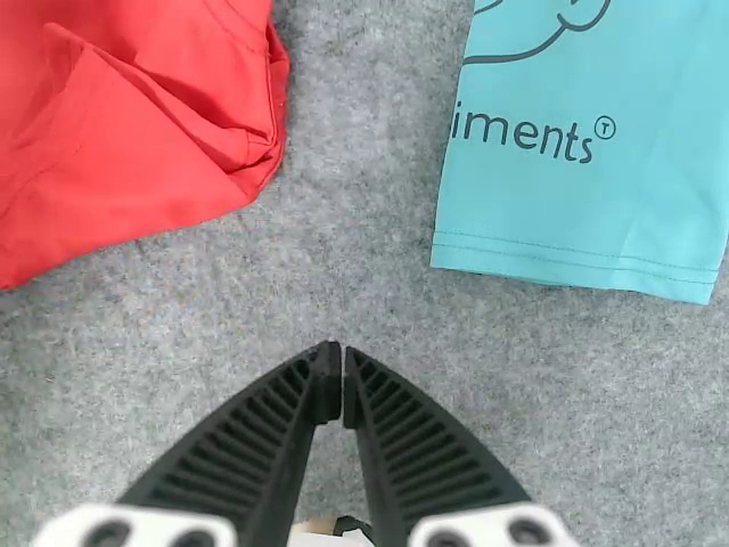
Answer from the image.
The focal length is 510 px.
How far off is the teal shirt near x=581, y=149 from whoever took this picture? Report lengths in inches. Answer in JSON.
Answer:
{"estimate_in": 9.7}
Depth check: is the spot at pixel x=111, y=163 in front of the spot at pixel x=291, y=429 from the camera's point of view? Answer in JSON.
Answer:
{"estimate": false}
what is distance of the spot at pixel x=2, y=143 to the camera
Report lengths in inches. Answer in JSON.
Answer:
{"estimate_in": 10.0}
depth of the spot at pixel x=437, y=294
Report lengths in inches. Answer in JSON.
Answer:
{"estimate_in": 10.7}
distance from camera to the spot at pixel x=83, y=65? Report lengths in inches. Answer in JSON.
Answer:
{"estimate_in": 9.2}
